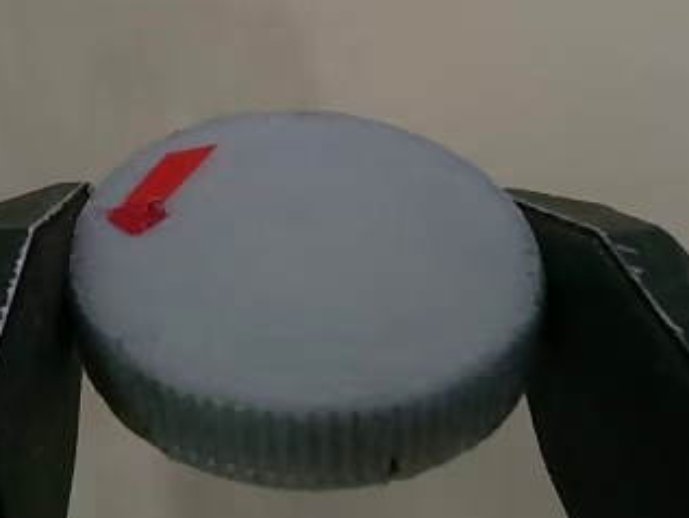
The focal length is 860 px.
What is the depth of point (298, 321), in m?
0.075
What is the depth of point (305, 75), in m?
0.170
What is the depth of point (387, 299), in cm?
7.7
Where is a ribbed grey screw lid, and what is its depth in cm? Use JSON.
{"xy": [309, 290], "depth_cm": 7.8}
